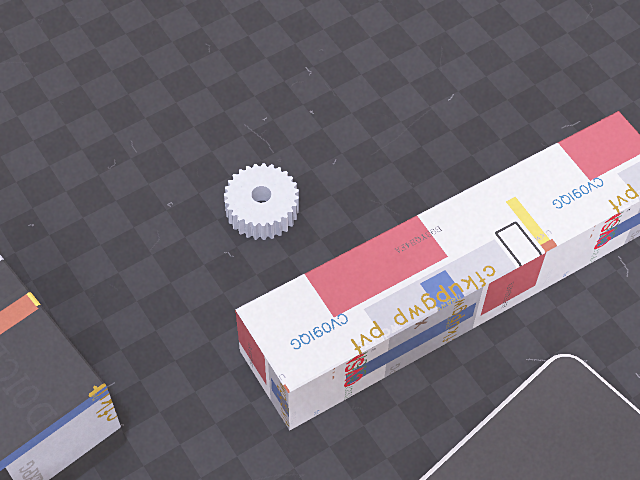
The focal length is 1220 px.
Relative to the camera, the box at column 443, row 271 sits at a depth of 0.517 meters.
In the comparison between the spot at column 56, row 307 and the spot at column 431, row 16, the closer to the camera is the spot at column 56, row 307.
The z-distance from the camera to the gear at column 255, row 191 is 0.575 meters.
